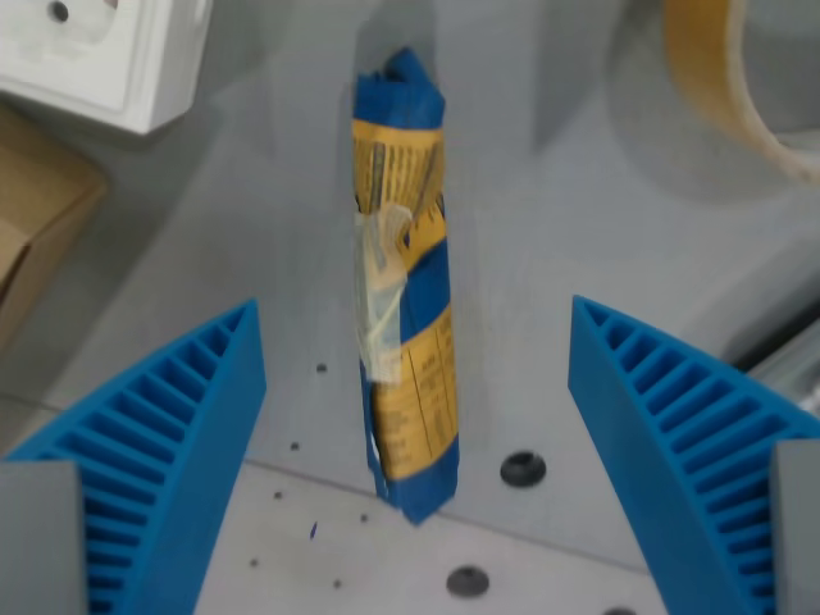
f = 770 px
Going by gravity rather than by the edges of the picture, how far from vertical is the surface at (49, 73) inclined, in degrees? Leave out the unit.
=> 71
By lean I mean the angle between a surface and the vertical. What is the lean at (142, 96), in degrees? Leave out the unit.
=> 59
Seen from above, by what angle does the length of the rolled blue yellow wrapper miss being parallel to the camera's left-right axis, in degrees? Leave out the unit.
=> 87
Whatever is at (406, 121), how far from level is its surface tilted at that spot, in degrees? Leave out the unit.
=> 20
